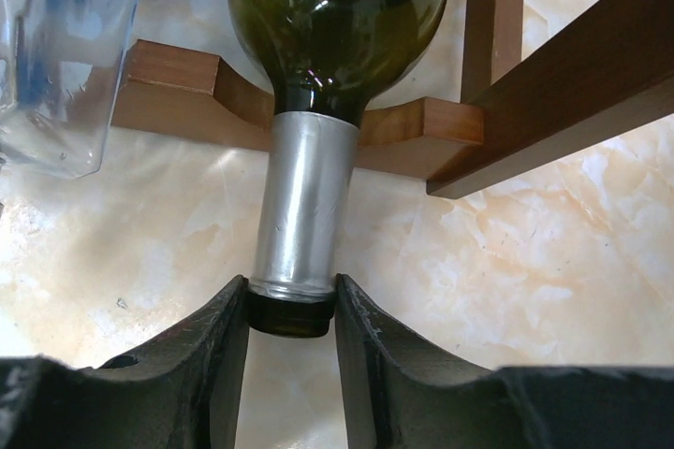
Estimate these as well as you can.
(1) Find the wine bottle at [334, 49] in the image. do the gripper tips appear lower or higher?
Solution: Lower
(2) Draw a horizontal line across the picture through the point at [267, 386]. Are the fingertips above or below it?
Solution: Above
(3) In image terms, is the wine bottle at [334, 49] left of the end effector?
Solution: No
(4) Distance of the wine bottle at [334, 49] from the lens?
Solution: 11.7cm
